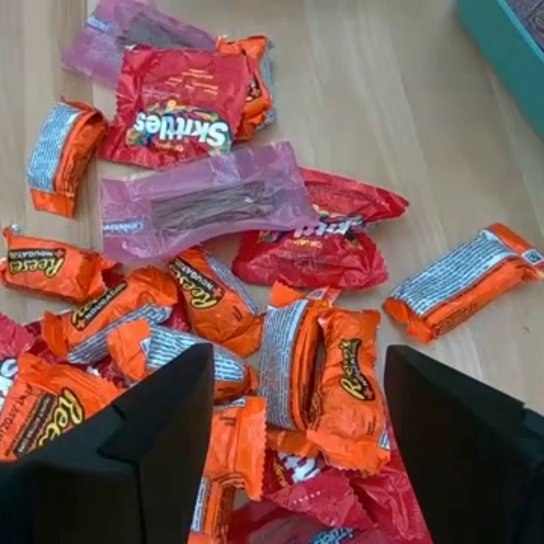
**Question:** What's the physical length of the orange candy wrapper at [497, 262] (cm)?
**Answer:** approximately 7.6 centimetres

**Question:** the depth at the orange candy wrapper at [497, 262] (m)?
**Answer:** approximately 0.228 metres

